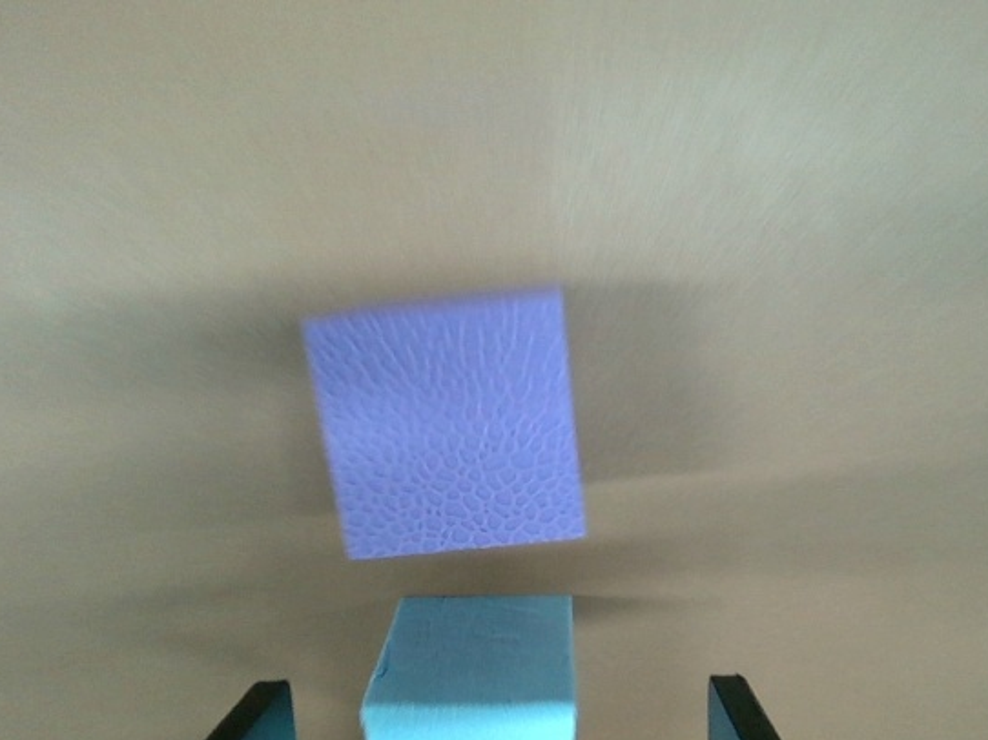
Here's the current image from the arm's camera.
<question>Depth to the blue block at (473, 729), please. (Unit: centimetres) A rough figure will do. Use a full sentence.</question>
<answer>Measured from the camera, the blue block at (473, 729) is 17 cm away.</answer>
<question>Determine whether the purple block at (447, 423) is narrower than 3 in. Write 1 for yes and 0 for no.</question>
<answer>1</answer>
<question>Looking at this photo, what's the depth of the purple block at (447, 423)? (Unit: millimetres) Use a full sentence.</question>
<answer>Looking through the camera, the purple block at (447, 423) is about 162 mm away.</answer>
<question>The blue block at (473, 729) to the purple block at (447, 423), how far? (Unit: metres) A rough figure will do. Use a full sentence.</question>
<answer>The direct distance between the blue block at (473, 729) and the purple block at (447, 423) works out to 0.08 m.</answer>
